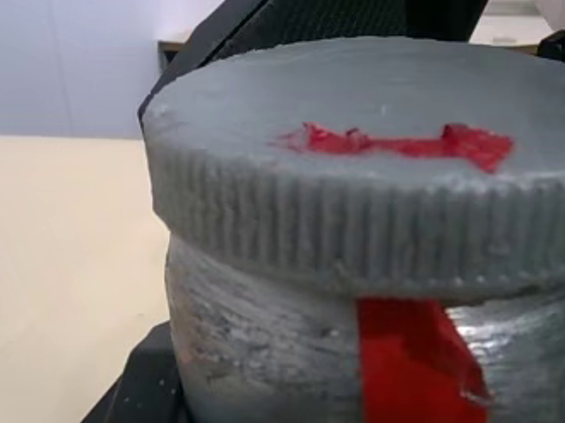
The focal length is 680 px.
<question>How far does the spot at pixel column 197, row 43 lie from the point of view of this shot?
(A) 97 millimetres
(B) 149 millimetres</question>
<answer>A</answer>
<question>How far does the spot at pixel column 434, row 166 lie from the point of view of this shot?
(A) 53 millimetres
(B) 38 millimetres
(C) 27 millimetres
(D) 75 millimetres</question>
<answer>A</answer>
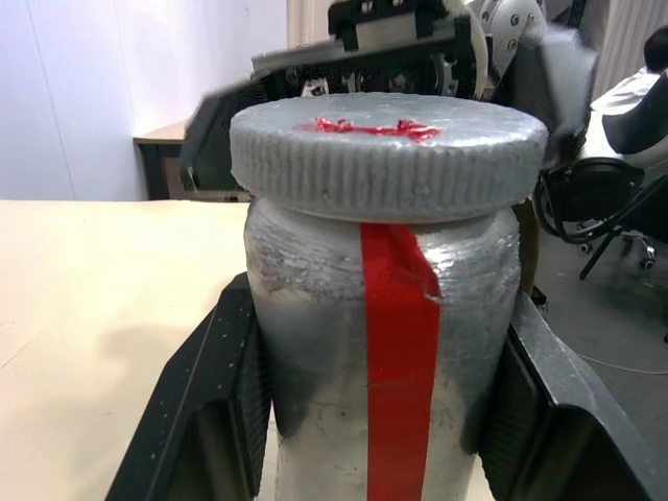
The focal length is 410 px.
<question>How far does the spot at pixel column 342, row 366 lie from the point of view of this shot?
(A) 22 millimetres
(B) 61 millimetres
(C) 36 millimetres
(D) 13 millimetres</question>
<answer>B</answer>
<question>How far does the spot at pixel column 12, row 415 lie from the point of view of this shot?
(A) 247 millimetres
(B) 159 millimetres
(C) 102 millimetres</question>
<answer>A</answer>
